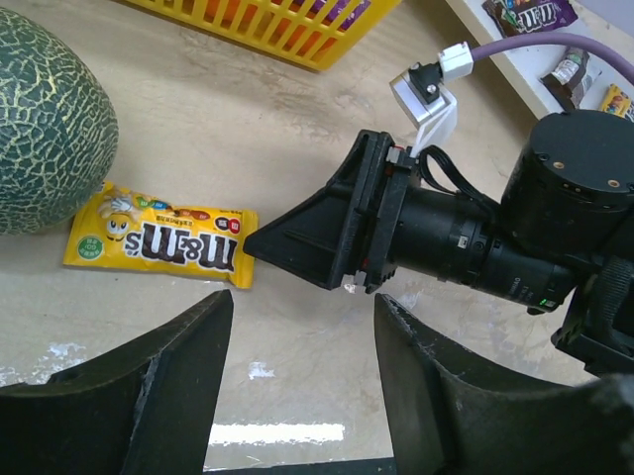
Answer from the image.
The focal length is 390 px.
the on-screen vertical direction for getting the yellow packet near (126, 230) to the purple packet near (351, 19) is up
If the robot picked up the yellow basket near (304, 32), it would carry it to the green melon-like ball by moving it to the left in the frame.
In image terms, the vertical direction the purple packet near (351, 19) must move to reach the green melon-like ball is down.
